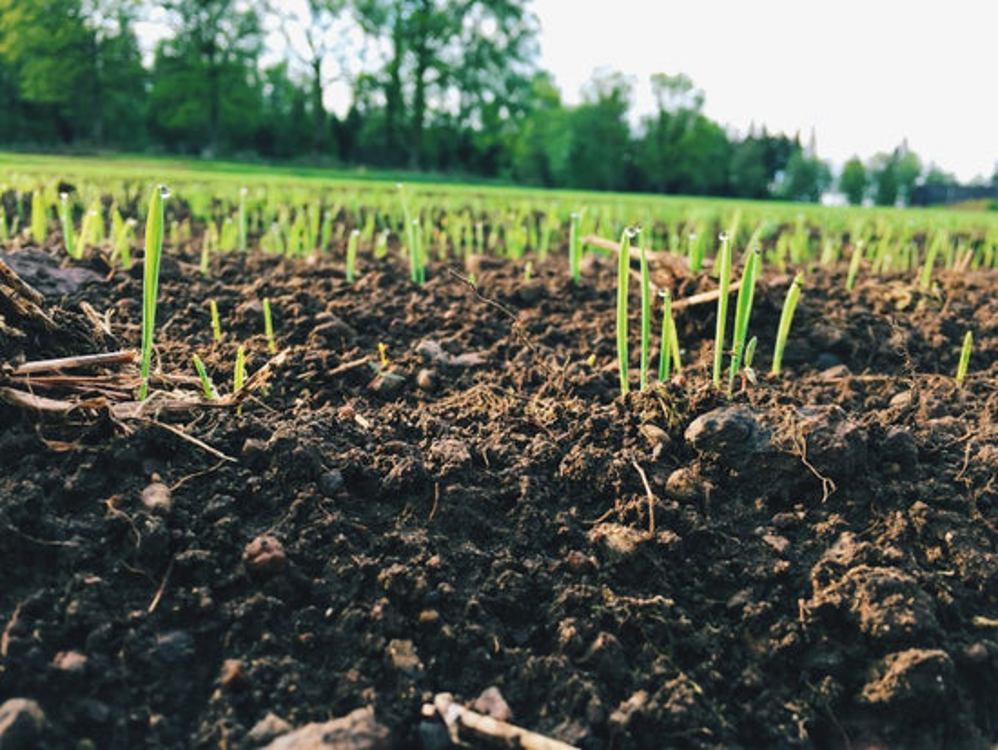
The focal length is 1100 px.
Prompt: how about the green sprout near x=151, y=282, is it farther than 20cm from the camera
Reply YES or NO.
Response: YES.

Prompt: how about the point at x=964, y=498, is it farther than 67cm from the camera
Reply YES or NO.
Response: NO.

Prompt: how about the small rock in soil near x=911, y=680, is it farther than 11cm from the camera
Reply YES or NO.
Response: YES.

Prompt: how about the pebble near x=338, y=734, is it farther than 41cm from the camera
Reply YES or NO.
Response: NO.

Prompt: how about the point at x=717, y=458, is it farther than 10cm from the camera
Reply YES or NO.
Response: YES.

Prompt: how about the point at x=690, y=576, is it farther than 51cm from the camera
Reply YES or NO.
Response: NO.

